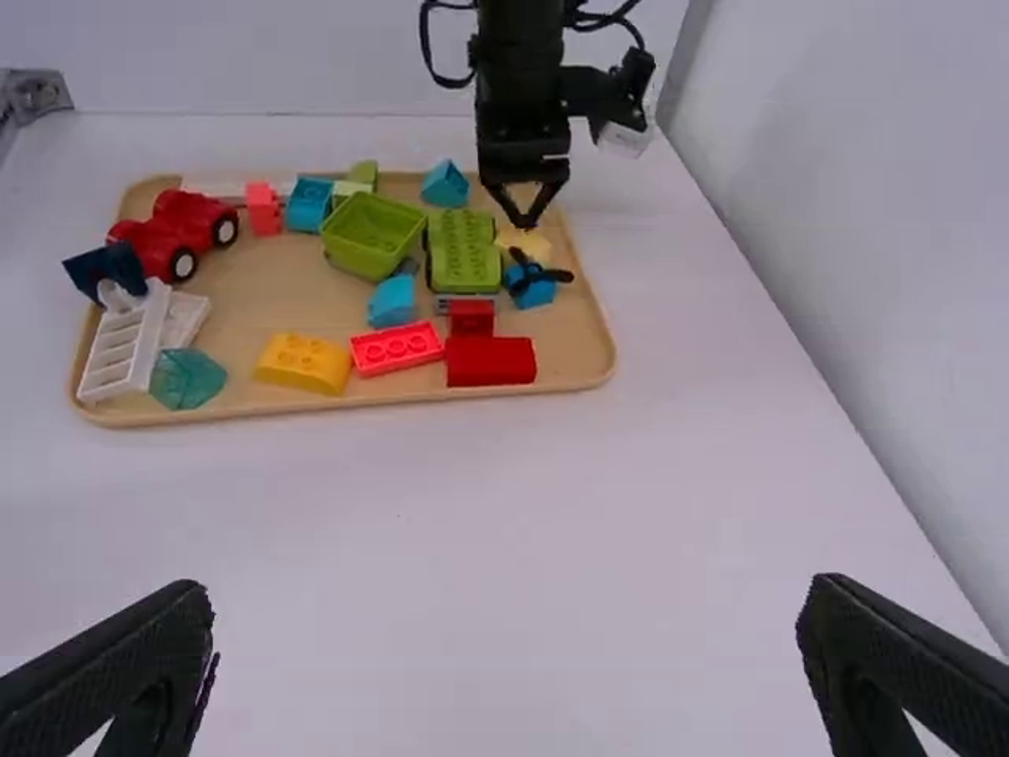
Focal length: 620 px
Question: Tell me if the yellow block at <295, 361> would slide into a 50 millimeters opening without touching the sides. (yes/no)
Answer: Yes.

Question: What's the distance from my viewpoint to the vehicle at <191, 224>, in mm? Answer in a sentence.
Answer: The vehicle at <191, 224> has a depth from the camera of 480 millimeters.

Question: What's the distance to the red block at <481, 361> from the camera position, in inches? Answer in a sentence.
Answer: In camera coordinates, the red block at <481, 361> has a depth of 17.4 inches.

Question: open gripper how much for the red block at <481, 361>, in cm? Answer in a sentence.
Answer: A grasp on the red block at <481, 361> requires a jaw opening of about 3.6 centimeters.

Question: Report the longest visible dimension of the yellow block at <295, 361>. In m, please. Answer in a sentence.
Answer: Based on the photo, the length of the yellow block at <295, 361> is estimated at 0.059 meters.

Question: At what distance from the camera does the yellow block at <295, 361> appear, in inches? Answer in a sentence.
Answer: From the viewpoint of this photo, the yellow block at <295, 361> is 16.5 inches away.

